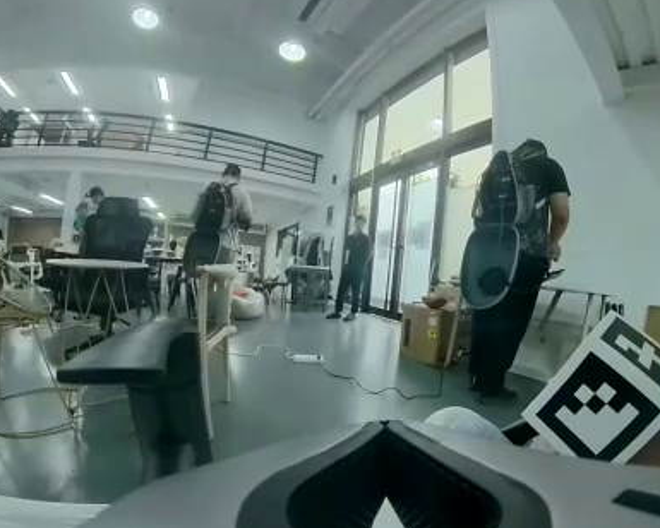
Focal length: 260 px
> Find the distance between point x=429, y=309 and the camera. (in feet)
about 6 ft
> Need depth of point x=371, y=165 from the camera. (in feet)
about 16 ft
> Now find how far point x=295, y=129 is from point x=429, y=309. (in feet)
about 19 ft
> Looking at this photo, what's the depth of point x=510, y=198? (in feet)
about 4 ft
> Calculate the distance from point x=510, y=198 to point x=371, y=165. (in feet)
about 14 ft
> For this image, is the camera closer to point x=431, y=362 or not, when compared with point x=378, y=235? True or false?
true
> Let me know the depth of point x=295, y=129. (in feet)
about 20 ft
